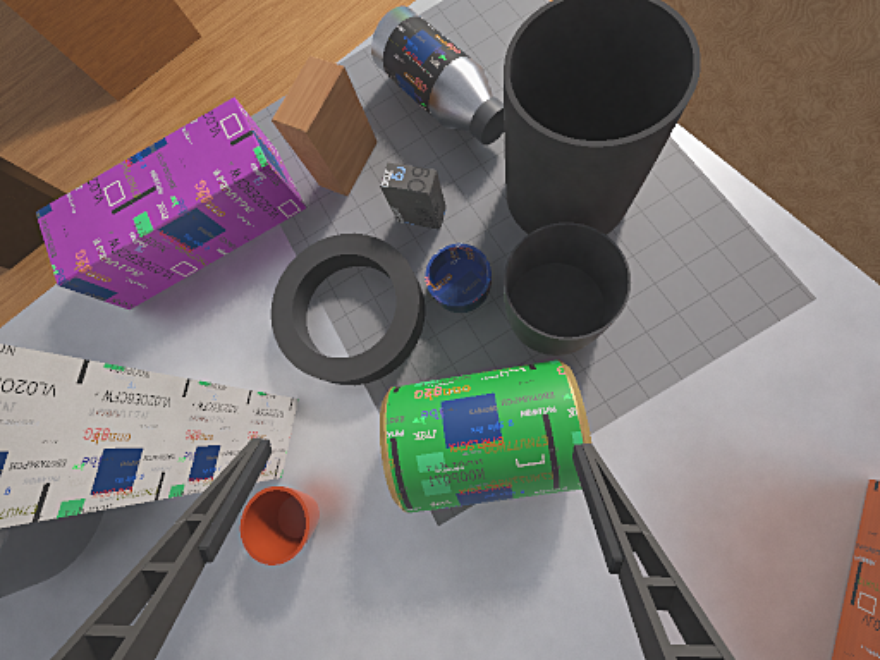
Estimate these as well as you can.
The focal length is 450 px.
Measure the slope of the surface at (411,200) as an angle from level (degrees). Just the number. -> 89
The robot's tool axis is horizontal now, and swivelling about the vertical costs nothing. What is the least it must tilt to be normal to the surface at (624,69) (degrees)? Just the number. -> 0
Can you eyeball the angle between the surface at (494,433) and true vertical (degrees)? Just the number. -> 89
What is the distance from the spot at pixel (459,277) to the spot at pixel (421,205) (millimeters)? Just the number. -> 58
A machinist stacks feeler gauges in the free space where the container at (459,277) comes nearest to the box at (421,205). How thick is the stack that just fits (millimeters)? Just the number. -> 25
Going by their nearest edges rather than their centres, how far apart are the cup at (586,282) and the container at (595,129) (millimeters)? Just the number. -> 12
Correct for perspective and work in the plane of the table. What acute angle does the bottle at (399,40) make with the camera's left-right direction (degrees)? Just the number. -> 49
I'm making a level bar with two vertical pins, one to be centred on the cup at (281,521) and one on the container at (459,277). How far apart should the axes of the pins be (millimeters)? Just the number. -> 197
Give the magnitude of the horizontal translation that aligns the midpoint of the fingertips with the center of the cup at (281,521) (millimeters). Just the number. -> 129
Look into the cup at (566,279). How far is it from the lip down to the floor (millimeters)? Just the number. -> 56
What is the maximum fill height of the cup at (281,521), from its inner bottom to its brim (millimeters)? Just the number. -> 30
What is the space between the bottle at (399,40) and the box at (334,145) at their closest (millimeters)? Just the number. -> 39
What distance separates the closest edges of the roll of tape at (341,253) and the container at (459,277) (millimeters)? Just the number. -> 6
